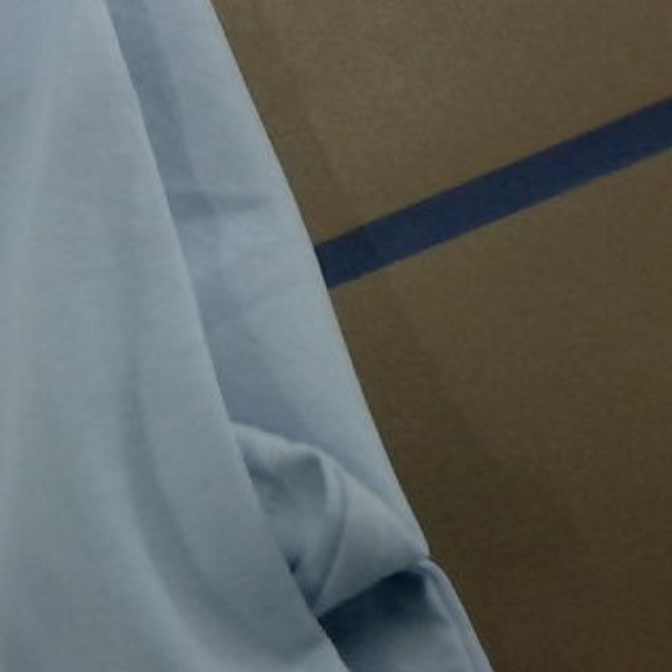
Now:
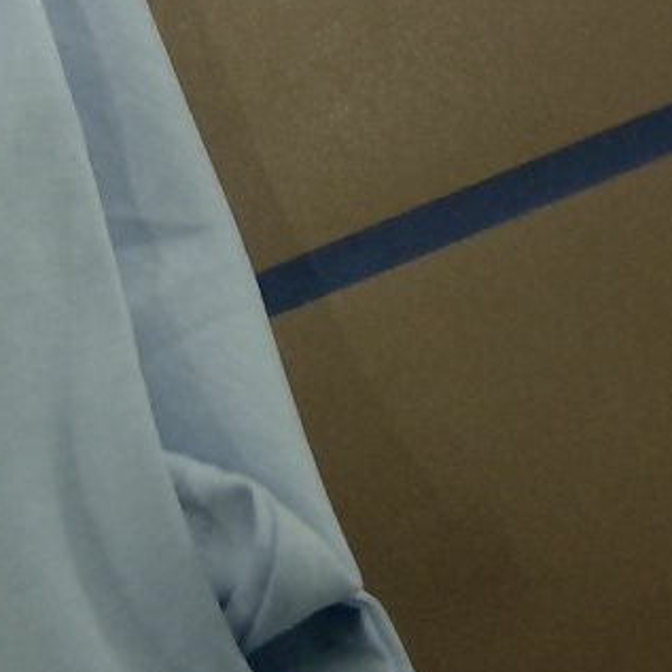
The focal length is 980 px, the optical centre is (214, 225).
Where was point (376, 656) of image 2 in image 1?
[439, 622]
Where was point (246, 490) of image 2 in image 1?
[315, 460]
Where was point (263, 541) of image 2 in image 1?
[333, 509]
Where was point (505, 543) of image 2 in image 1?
[565, 511]
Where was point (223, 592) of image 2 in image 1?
[293, 558]
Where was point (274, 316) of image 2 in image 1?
[333, 289]
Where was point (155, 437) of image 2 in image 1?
[223, 409]
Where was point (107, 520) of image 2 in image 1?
[171, 489]
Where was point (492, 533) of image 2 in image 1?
[553, 500]
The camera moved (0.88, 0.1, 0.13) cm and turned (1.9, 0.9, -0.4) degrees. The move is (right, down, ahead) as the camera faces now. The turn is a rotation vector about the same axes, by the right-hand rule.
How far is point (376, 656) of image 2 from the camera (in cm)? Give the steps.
Match in image 1: (439, 622)
Lens distortion: small
Corrected for the turn = (439, 622) rotated by (-1.9, -0.9, 0.4) degrees = (423, 660)
Disparity in x = 423 - 376 = 47 px
Pixels from centre = 423 - 214 = 209 px
Depth = (focal length * move right - pixels from centre * move ahead) / disparity = (980 * 0.88 - 209 * 0.13) / 47 = (862.4 - 27.17) / 47 = 835.23 / 47 = 17.8 cm
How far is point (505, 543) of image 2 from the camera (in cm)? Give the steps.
Match in image 1: (565, 511)
Lens distortion: small
Corrected for the turn = (565, 511) rotated by (-1.9, -0.9, 0.4) degrees = (549, 547)
Disparity in x = 549 - 505 = 44 px
Pixels from centre = 549 - 214 = 335 px
Depth = (focal length * move right - pixels from centre * move ahead) / disparity = (980 * 0.88 - 335 * 0.13) / 44 = (862.4 - 43.55) / 44 = 818.85 / 44 = 18.6 cm
